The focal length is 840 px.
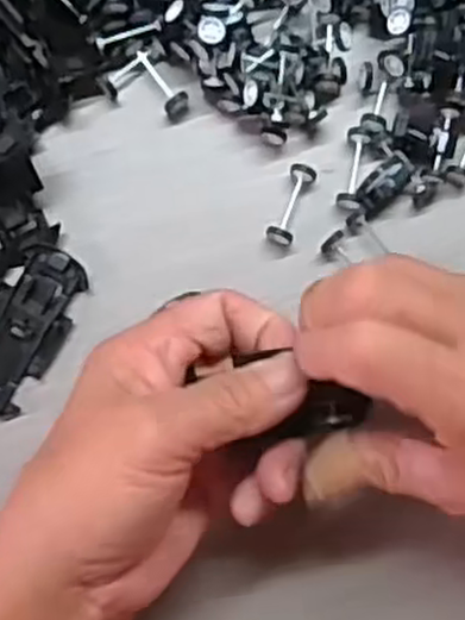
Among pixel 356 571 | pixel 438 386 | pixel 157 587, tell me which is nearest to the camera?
pixel 438 386

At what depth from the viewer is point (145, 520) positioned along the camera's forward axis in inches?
9.74

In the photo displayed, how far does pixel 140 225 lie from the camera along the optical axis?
0.338 metres

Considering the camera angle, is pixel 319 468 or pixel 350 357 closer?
pixel 350 357

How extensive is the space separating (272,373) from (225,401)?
20 millimetres

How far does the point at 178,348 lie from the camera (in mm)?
277

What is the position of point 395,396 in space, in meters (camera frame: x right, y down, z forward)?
(0.046, 0.025, 0.233)

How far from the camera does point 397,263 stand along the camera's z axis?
0.247 metres

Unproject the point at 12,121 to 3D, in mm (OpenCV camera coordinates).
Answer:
(-76, -65, 315)

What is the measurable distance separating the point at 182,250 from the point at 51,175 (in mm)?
56

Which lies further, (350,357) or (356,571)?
(356,571)

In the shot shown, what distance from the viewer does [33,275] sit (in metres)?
0.327

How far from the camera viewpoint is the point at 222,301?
292mm

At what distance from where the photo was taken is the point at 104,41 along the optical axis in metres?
0.335

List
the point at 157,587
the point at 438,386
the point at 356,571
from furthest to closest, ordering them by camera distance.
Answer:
the point at 356,571 → the point at 157,587 → the point at 438,386

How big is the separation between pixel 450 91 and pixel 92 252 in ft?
0.502

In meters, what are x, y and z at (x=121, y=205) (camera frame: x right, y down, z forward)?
(-0.042, -0.039, 0.338)

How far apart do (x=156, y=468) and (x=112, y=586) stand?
44 mm

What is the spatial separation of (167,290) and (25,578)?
13.0cm

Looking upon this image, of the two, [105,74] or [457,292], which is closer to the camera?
[457,292]

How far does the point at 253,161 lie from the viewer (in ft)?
1.128

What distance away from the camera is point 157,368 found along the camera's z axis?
0.272 meters

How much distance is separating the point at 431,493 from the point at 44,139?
7.82 inches
